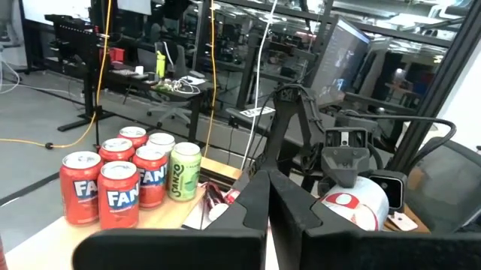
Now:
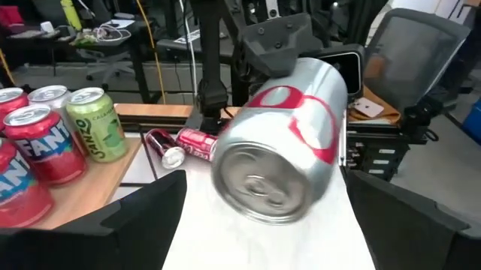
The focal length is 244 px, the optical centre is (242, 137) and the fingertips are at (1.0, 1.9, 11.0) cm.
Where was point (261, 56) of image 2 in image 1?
[334, 170]
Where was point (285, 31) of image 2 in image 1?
[351, 156]
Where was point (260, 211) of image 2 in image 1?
out of view
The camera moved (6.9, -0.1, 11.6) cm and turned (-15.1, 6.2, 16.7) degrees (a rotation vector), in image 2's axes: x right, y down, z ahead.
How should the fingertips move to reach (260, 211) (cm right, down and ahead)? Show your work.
Match in image 1: out of view, so can't triangulate
Estimated depth ≈ 14.0 cm
Right of the camera = (x - centre x) × depth / focal length = (260 - 242) × 14.0 / 244 = 1.0 cm
Down from the camera = (y - centre y) × depth / focal length = (211 - 137) × 14.0 / 244 = 4.2 cm
From the fingertips = (right, down, depth) - fingertips = (1.0, 4.2, 14.0) - (1.0, 1.9, 11.0) = (0.0, 2.3, 3.0) cm
Would the fingertips close on that exact spot? no
